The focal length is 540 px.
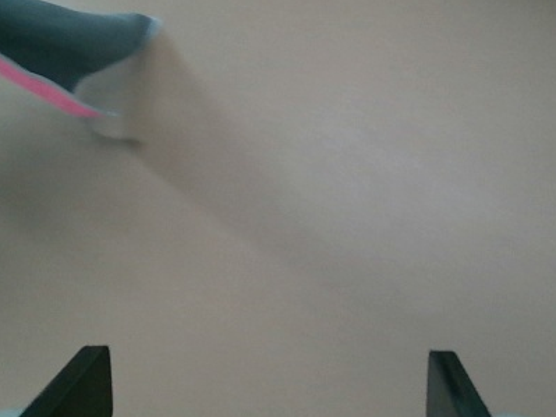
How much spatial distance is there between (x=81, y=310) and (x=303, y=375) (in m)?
0.26

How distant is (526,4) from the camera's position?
1.699ft

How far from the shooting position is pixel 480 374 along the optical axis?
18.96 inches

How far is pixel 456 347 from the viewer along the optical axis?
0.49m

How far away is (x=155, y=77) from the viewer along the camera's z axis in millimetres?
641

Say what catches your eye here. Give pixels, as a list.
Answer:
- towel (28, 36)

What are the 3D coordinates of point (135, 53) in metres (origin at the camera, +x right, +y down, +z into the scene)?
(-0.173, -0.190, 0.655)

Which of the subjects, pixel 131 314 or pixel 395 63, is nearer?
pixel 395 63

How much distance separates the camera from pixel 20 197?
674 millimetres

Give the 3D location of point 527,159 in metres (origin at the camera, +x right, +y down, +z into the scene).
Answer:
(0.237, -0.046, 0.496)

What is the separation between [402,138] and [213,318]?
266 mm

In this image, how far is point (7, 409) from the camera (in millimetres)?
629

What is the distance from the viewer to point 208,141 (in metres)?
0.60

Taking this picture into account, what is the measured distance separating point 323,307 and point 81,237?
0.29m

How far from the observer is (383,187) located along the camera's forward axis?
1.757ft

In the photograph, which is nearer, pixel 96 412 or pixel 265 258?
pixel 96 412

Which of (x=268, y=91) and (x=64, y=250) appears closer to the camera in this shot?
(x=268, y=91)

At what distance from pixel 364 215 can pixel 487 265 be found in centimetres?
12.5
